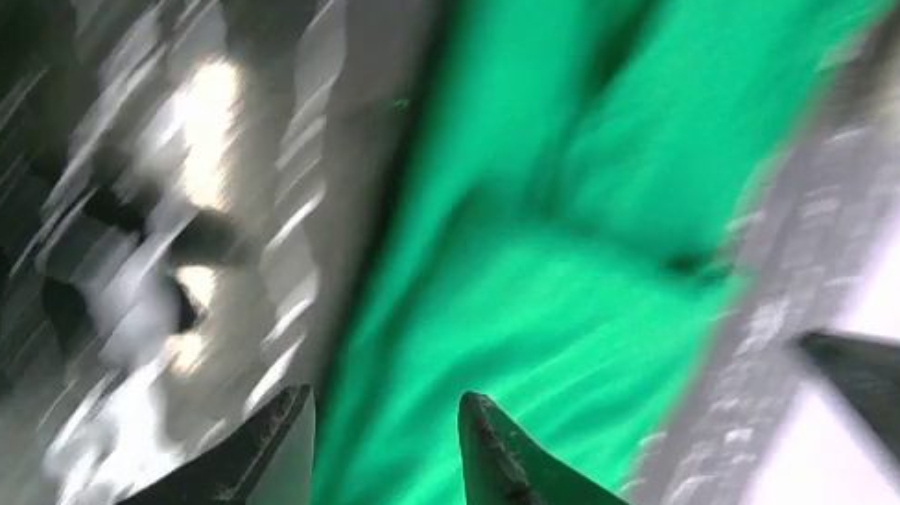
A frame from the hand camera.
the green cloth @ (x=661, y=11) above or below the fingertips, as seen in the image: Above.
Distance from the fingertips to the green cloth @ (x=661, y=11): 14 centimetres.
